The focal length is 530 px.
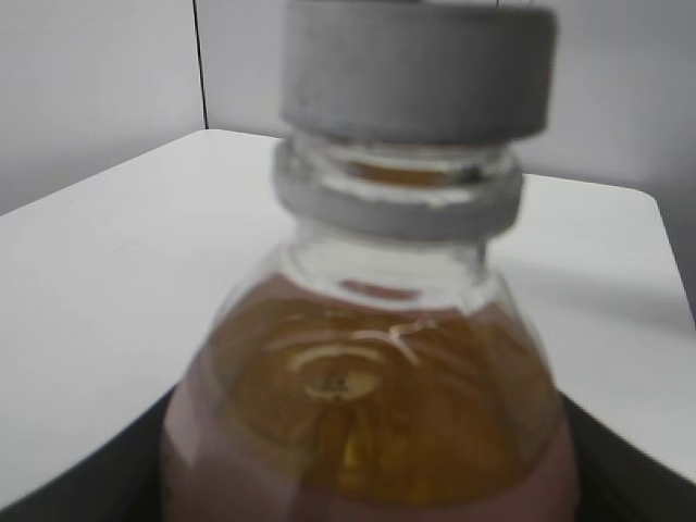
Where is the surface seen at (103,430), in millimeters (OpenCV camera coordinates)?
(-118, 90, 260)

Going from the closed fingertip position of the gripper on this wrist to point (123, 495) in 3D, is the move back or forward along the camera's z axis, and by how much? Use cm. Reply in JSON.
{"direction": "back", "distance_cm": 4.8}

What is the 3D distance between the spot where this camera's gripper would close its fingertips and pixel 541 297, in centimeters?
30.1

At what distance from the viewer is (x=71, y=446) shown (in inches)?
9.86

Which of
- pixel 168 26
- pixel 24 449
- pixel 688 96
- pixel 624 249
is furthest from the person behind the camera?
pixel 168 26

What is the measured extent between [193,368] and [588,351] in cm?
23.8

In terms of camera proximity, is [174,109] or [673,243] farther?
[174,109]

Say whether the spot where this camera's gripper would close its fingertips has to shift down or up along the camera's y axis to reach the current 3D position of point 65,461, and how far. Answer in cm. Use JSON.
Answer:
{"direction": "down", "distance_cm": 6.4}

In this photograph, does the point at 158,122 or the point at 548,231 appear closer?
the point at 548,231

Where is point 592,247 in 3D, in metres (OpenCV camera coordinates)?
(0.210, 0.004, 0.463)

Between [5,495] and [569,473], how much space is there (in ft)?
0.78

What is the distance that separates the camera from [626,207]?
0.55 metres

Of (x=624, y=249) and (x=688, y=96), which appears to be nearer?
(x=624, y=249)

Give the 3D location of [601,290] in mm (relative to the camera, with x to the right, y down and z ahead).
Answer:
(188, 35, 400)

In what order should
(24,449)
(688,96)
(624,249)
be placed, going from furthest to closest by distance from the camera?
(688,96) > (624,249) > (24,449)

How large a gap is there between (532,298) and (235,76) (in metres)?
0.53

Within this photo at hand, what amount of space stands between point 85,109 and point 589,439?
0.66m

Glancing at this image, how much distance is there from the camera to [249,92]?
74.0cm

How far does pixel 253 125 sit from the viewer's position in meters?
0.76

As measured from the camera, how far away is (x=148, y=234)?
1.490 feet

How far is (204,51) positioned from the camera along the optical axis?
74.3 cm

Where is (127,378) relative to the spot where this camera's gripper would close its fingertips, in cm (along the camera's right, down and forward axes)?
(-12.2, 3.8, 17.2)

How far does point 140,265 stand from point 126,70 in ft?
1.17

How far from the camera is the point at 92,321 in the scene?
0.34 meters

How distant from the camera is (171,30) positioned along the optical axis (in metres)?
0.70

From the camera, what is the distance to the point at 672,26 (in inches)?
20.66

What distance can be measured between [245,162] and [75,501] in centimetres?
57.8
